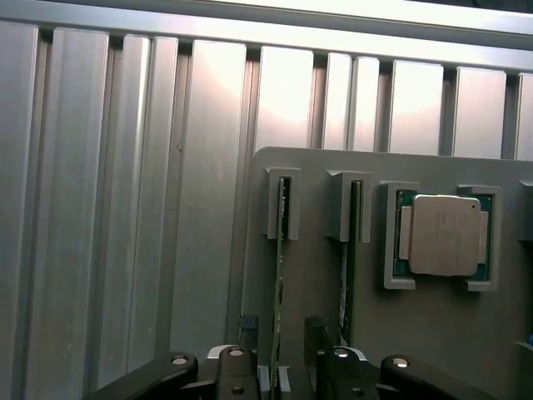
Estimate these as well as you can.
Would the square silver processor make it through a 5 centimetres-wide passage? Yes
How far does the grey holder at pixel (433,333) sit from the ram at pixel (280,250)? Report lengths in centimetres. 10.7
